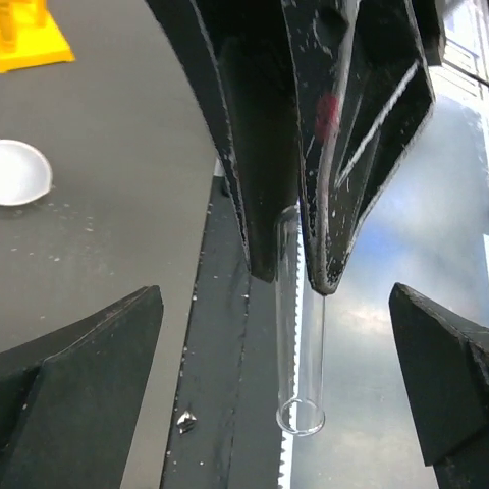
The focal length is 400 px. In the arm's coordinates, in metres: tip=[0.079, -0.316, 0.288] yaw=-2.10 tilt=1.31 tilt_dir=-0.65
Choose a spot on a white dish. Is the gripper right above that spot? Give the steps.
White dish: pixel (8, 172)
Spot straight below the gripper: (273, 296)
Error right in the image ≈ -0.158 m
Error up in the image ≈ 0.163 m
Image right, in the arm's axes = (cos(yaw), sin(yaw)) = (cos(-2.10), sin(-2.10)) = (-0.505, -0.863)
Image up, in the arm's axes = (-sin(yaw), cos(yaw)) = (0.863, -0.505)
Move = error right × image right + error up × image up = -0.158 × (-0.505, -0.863) + 0.163 × (0.863, -0.505) = (0.220, 0.054) m
New position = tip + move = (0.079, -0.316) + (0.220, 0.054) = (0.299, -0.262) m
Distance to move = √(0.220² + 0.054²) = 0.227 m
Lined up (within 0.02 m)? 0.227 ≥ 0.02, so no
